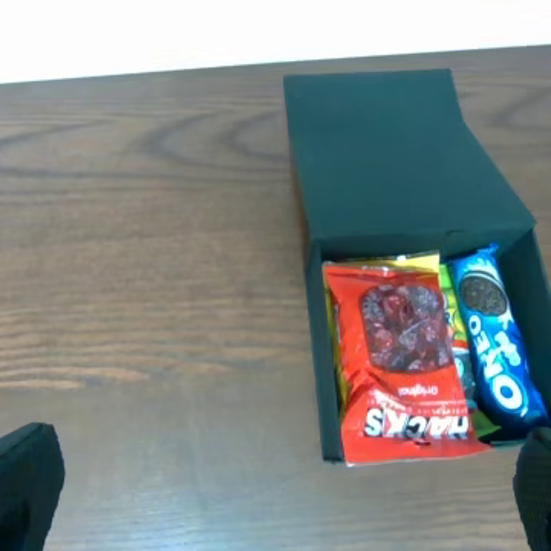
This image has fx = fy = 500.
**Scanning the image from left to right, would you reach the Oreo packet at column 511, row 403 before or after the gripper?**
After.

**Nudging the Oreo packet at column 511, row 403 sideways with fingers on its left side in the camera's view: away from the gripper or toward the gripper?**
Away from the gripper.

